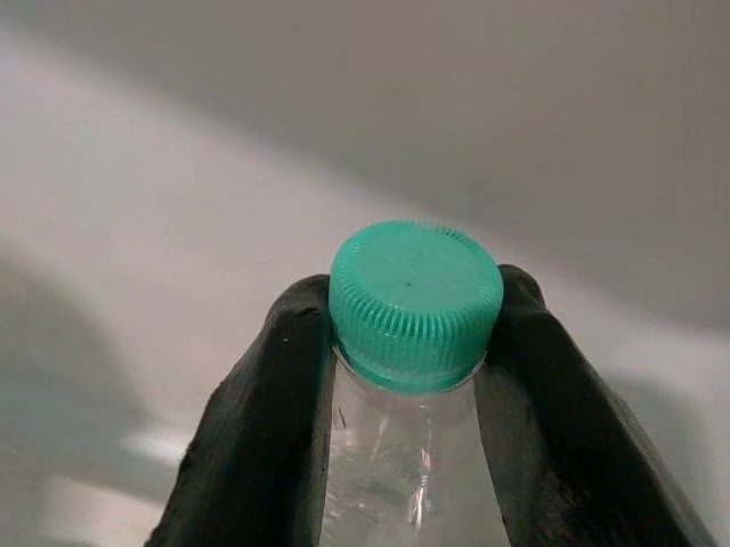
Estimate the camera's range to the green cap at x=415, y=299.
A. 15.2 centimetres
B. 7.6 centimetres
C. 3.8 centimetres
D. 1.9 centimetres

B

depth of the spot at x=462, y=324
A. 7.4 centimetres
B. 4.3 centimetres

A

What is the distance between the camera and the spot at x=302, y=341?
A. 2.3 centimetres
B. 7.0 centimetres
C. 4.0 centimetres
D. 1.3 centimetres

B

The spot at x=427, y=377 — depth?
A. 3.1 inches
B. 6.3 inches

A

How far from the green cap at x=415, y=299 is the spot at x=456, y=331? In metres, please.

0.008 metres.

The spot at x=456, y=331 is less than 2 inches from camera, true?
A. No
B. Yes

A

